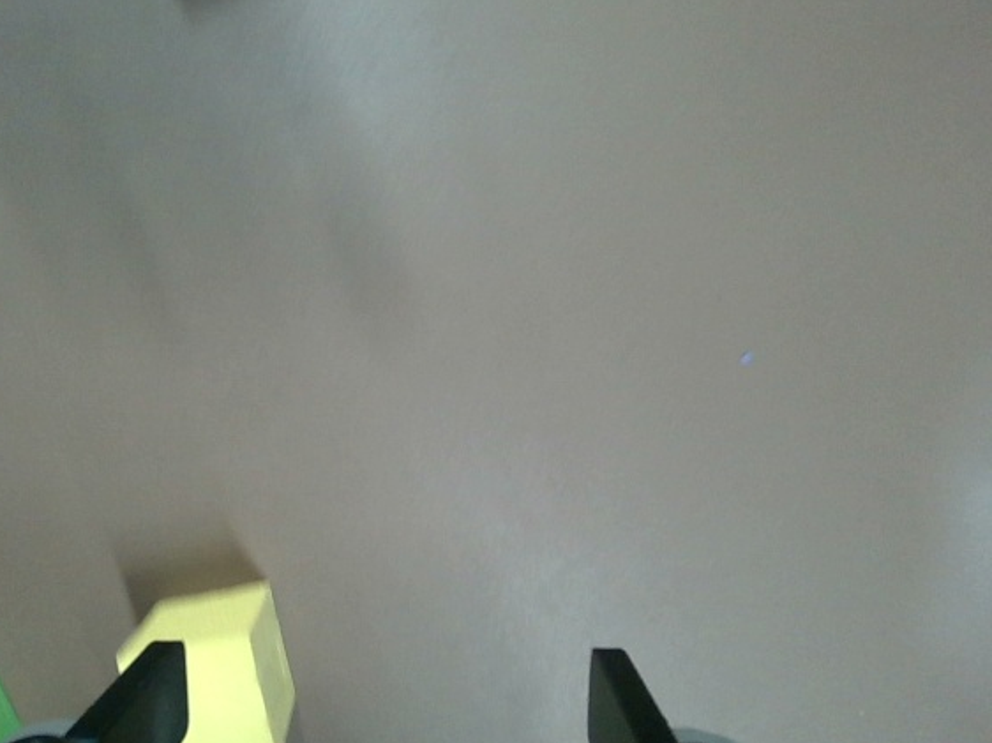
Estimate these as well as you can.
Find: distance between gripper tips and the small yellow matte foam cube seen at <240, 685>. About 157 millimetres
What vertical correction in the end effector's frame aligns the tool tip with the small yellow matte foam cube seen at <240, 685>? Down 62 millimetres
